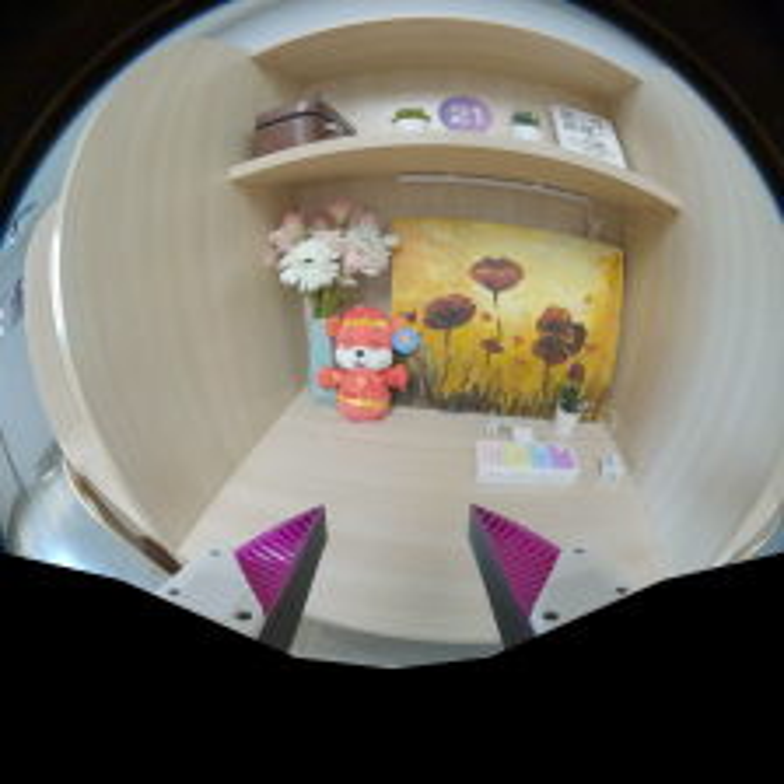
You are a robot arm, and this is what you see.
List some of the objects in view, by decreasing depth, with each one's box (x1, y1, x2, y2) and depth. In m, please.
1. blue vase: [308, 318, 336, 410]; 0.617 m
2. red plush toy: [315, 304, 416, 424]; 0.591 m
3. yellow flower painting: [392, 217, 623, 420]; 0.567 m
4. small potted plant: [553, 378, 584, 434]; 0.546 m
5. artificial flower bouquet: [270, 196, 399, 318]; 0.507 m
6. white pastel box: [476, 441, 581, 483]; 0.469 m
7. small white box: [602, 455, 623, 480]; 0.438 m

